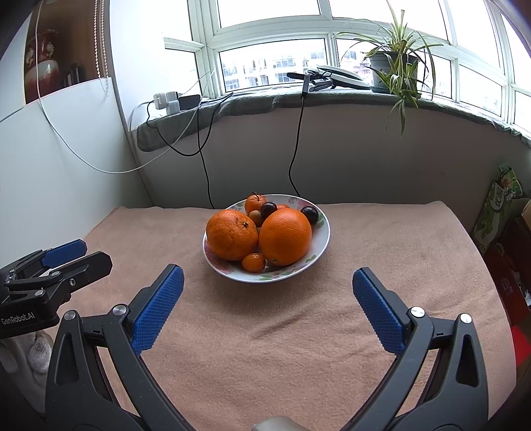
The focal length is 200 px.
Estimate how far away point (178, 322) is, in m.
0.205
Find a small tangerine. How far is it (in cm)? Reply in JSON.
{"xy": [255, 202], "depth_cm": 31.5}
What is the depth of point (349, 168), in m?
0.456
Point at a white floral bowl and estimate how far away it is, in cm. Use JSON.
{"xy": [323, 235], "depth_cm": 26.2}
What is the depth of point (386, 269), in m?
0.227
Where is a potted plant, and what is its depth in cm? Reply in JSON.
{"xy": [394, 70], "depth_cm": 27.4}
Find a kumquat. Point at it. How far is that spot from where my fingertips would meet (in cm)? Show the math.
Where the fingertips would meet: pixel (268, 265), depth ≈ 12.9 cm
Kumquat: pixel (253, 262), depth ≈ 23.7 cm
Forward = object depth − fingertip depth = 23.7 − 12.9 = 10.8 cm
Right of the fingertips ≈ -1.7 cm
Down from the fingertips ≈ 2.6 cm
Total distance = √(forward² + right² + down²) = √(10.8² + (-1.7)² + 2.6²) = 11.2 cm
